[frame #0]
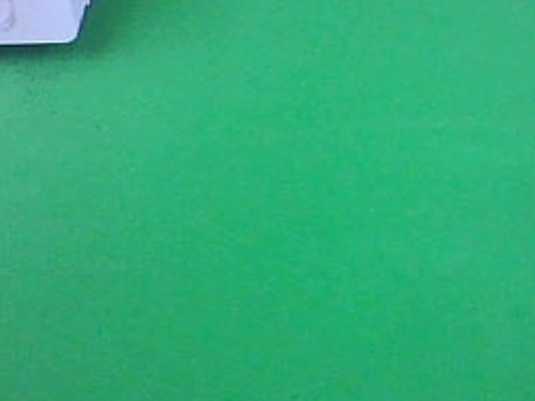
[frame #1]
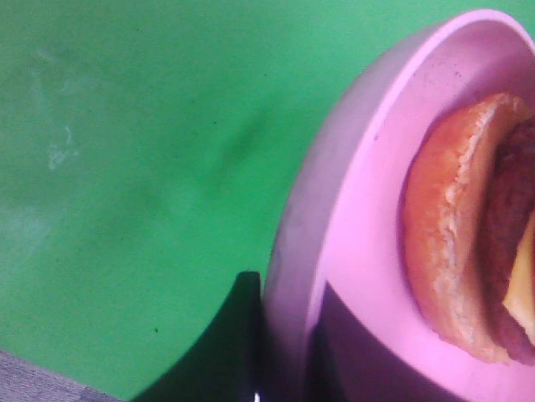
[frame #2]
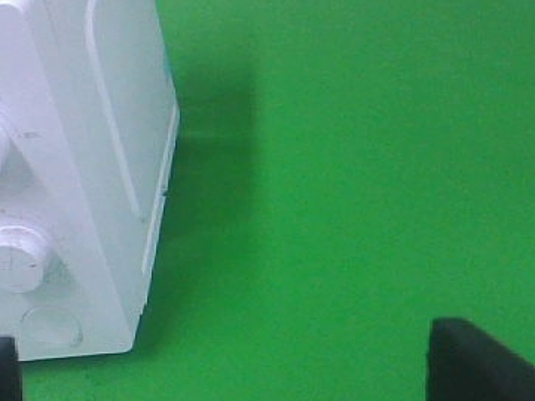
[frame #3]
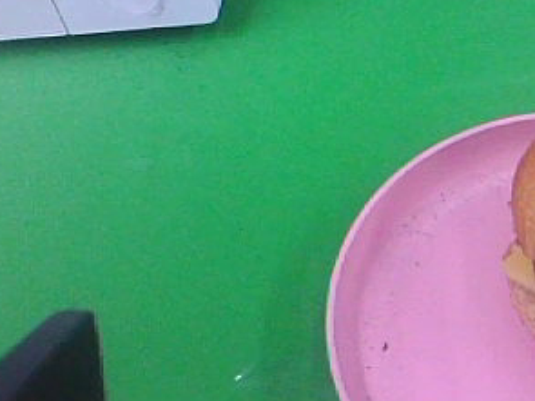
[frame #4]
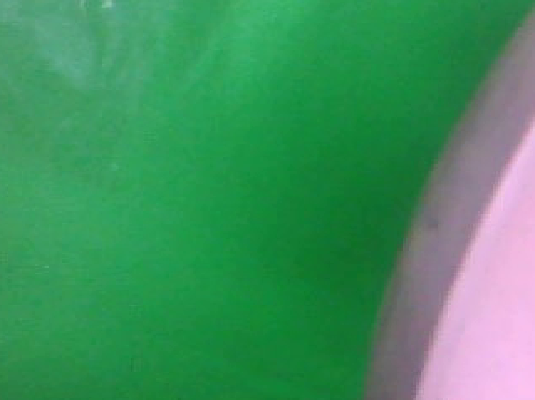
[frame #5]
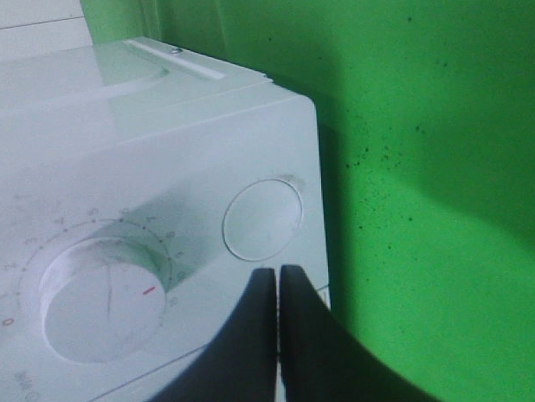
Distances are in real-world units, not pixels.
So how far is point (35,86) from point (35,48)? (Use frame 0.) 3.1 cm
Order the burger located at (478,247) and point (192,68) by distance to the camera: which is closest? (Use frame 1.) the burger located at (478,247)
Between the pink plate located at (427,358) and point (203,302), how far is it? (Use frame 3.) 10.5 cm
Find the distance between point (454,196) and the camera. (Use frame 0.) 45.3 cm
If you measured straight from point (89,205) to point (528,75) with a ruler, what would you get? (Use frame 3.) 24.1 cm
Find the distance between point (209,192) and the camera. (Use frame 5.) 15.3 cm
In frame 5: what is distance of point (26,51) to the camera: 67.8 cm
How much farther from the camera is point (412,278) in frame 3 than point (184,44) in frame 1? 18.1 cm
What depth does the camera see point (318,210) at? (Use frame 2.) 54.6 cm
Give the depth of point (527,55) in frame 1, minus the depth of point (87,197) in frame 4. -5.3 cm
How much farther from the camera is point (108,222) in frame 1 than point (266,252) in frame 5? 4.8 cm
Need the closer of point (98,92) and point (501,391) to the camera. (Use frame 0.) point (501,391)
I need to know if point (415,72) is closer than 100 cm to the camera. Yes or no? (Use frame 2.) yes
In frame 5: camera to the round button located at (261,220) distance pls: 16.7 cm
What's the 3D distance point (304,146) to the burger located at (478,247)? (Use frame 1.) 15.5 cm
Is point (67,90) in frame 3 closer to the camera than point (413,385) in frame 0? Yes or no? no
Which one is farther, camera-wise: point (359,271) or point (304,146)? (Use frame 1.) point (304,146)
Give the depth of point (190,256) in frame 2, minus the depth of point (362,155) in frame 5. 35.7 cm
